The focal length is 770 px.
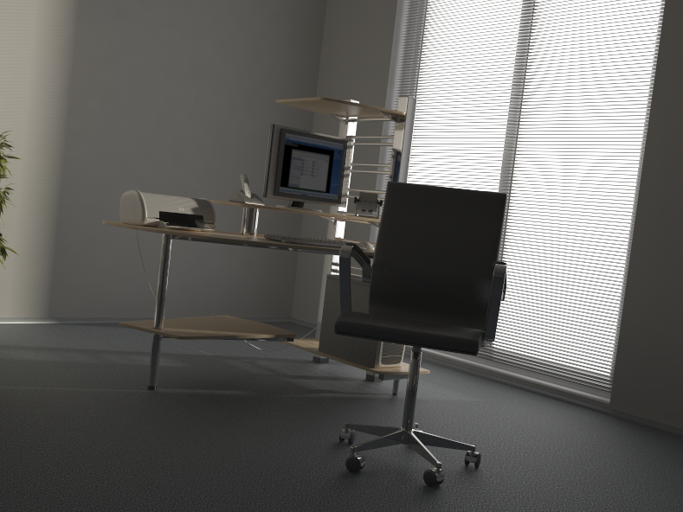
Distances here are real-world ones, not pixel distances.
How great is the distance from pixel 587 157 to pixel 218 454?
9.41 feet

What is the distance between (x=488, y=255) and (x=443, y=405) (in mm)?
1158

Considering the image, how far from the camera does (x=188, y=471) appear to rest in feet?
8.17

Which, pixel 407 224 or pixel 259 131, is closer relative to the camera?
pixel 407 224

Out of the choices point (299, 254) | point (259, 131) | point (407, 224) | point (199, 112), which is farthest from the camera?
point (299, 254)

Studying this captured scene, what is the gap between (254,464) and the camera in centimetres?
263

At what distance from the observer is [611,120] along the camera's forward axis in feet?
14.0

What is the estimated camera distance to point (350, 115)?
4380 millimetres

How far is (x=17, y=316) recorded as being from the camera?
4756mm

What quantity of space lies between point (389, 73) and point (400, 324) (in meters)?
3.29

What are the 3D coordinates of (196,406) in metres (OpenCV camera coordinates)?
(-0.62, 0.65, 3.30)

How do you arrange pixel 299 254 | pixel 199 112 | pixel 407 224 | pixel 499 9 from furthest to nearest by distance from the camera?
pixel 299 254
pixel 199 112
pixel 499 9
pixel 407 224

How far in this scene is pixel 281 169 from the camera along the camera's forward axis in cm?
396

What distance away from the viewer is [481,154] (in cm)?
504

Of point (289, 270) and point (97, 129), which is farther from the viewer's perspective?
point (289, 270)

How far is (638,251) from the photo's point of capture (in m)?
4.00

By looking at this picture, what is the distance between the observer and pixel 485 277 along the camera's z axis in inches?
116

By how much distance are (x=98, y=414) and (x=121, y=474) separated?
0.67 m

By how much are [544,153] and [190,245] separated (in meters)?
2.52

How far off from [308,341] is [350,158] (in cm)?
109

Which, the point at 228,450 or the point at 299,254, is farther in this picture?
the point at 299,254

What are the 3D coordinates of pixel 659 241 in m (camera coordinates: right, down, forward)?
(1.63, -0.07, 3.92)

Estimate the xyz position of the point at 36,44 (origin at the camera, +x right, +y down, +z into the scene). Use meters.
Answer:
(-1.83, -1.27, 4.65)
